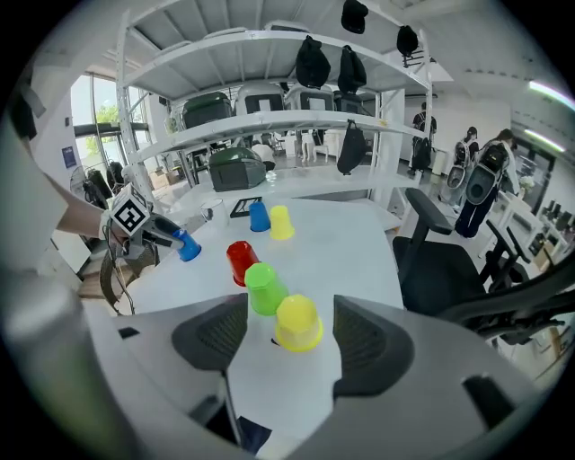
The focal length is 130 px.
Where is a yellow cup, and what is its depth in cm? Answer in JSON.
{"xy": [282, 229], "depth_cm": 36.9}
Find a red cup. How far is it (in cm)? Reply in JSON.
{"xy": [240, 254], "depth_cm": 23.6}
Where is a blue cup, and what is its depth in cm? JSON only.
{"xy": [258, 215], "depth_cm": 39.4}
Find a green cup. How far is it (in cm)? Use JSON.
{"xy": [266, 289], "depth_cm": 18.4}
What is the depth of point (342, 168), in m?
0.710
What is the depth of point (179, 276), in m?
0.288
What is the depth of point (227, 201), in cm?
66.5
